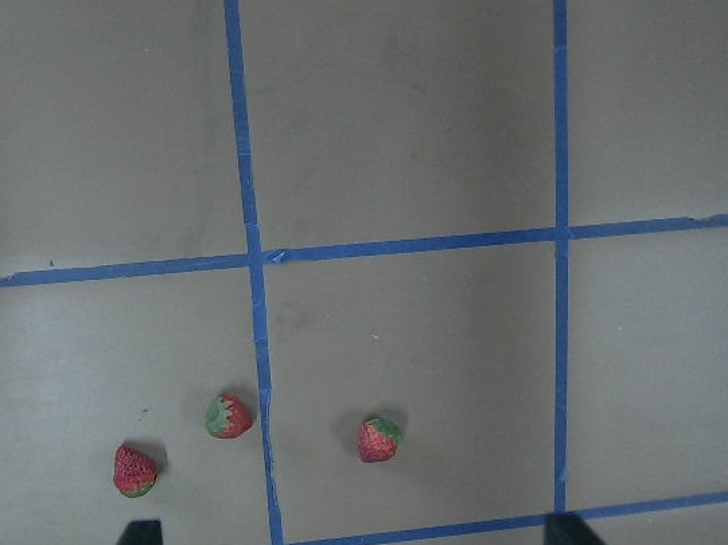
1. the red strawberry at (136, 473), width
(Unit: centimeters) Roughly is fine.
around 3 centimeters
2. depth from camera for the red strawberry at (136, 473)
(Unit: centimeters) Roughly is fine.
around 46 centimeters
